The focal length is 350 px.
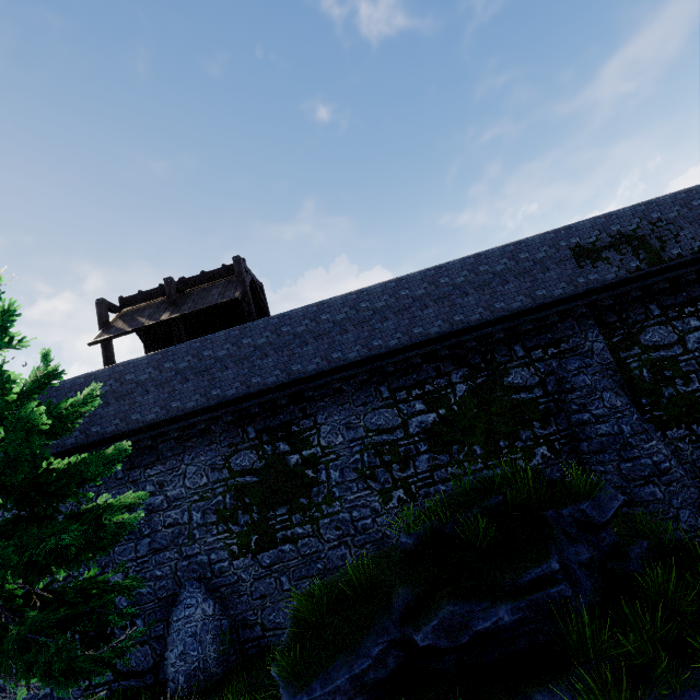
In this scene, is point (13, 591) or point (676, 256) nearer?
point (13, 591)

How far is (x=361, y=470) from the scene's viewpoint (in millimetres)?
12016

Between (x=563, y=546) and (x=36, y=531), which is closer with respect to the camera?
(x=36, y=531)

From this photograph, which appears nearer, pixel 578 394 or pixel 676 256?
pixel 578 394

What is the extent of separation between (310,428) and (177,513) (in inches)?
214

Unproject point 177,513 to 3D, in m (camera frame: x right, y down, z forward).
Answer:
(-5.99, 5.69, 12.18)

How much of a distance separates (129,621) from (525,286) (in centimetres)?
1761

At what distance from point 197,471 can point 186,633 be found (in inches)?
183

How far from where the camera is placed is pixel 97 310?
14.5m

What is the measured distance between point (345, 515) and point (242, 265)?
10.4 m

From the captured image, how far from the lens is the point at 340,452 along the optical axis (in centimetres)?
1220

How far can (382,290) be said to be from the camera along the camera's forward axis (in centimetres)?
1280

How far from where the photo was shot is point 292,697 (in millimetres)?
6008

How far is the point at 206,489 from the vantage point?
12.3m

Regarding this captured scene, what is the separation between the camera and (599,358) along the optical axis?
40.0 ft

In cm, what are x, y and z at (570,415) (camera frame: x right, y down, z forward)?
(732, 216, 1162)

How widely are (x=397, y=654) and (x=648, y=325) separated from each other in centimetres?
1306

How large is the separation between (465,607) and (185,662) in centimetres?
919

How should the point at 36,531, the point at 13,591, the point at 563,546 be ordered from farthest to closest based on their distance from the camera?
the point at 563,546, the point at 13,591, the point at 36,531

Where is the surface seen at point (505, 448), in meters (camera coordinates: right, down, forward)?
(5.26, 3.34, 11.80)

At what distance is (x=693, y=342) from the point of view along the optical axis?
1206 centimetres

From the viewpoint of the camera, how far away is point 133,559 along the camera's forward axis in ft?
39.3

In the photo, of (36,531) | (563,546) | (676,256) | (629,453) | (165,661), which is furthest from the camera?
(676,256)
